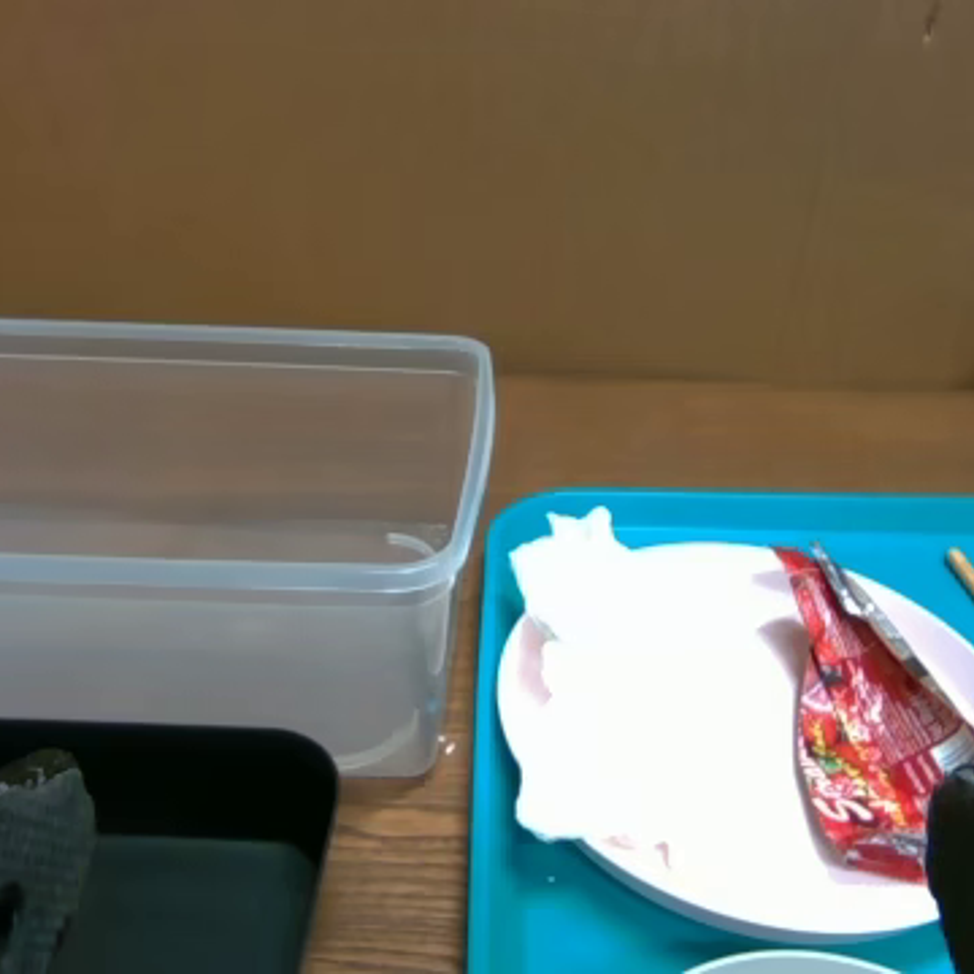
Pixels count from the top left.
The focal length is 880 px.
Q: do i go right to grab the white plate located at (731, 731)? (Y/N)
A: Y
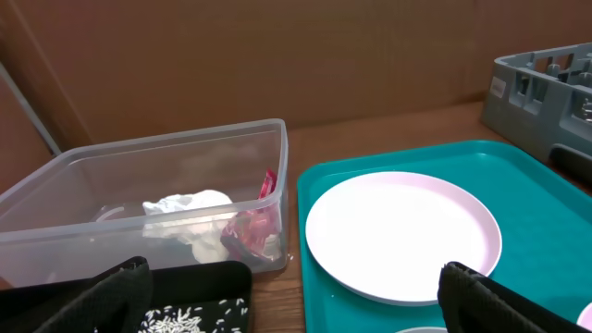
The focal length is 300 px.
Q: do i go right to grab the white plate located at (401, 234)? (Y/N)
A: Y
